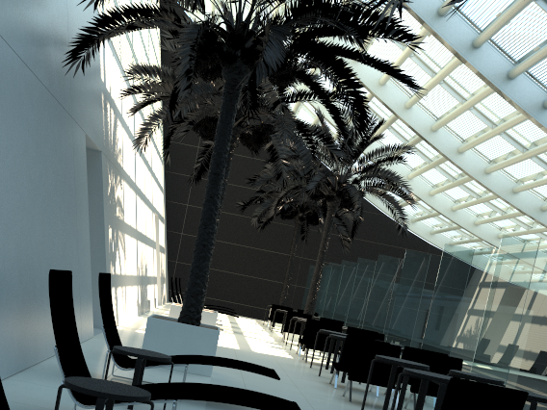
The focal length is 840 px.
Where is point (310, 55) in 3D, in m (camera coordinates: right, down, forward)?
(0.48, -1.96, 12.00)

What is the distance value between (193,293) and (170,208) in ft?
82.0

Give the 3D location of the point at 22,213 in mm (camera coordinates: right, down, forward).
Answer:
(-2647, 75, 8887)

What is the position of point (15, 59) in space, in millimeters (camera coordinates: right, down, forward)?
(-2689, -1498, 9078)

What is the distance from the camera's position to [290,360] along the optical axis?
55.7 ft

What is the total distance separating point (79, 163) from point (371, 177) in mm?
14528

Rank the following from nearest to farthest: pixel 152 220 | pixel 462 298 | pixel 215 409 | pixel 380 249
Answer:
pixel 215 409 < pixel 462 298 < pixel 152 220 < pixel 380 249

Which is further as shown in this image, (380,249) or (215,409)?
(380,249)

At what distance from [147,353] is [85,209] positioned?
240 inches

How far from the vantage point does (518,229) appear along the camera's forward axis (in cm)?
2919

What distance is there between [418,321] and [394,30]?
6857mm

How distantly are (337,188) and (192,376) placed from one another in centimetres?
1493

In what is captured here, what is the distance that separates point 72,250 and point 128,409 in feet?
16.3

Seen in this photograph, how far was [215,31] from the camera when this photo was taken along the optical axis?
11.5 m

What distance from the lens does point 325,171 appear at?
79.6ft

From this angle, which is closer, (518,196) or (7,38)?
(7,38)

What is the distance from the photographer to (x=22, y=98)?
9277 mm

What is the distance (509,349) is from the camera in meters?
11.5

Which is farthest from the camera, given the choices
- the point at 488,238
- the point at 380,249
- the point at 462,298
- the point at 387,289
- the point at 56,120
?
the point at 380,249

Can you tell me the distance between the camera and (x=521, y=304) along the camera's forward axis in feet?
37.8

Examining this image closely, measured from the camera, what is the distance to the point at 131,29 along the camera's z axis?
41.8 ft

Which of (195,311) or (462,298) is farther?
(462,298)

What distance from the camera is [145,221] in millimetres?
25413
